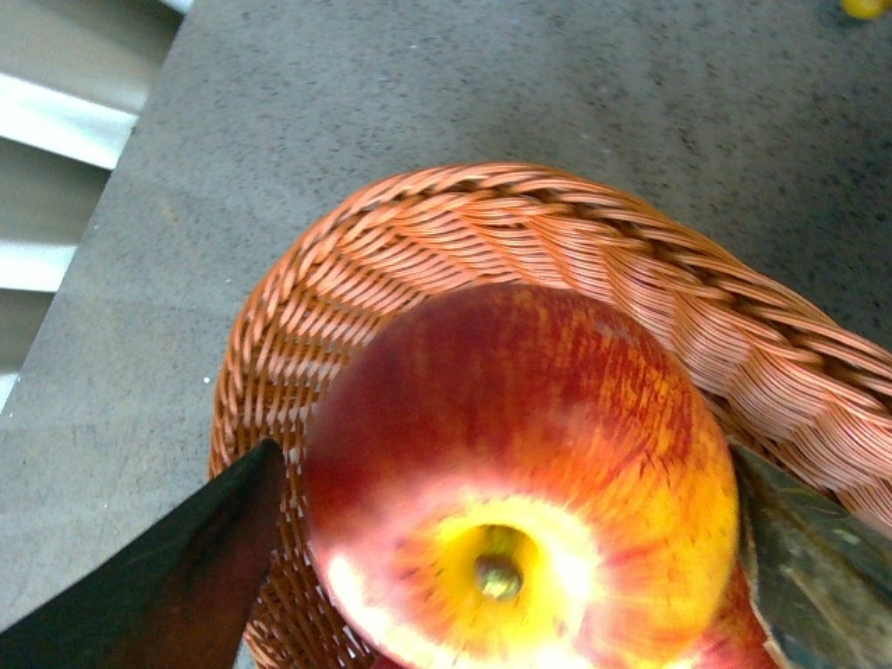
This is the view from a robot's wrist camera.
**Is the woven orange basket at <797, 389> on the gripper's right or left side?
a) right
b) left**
a)

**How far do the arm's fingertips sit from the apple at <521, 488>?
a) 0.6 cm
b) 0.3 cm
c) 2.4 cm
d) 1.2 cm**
c)

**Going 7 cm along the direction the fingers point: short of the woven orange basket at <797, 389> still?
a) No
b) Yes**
a)

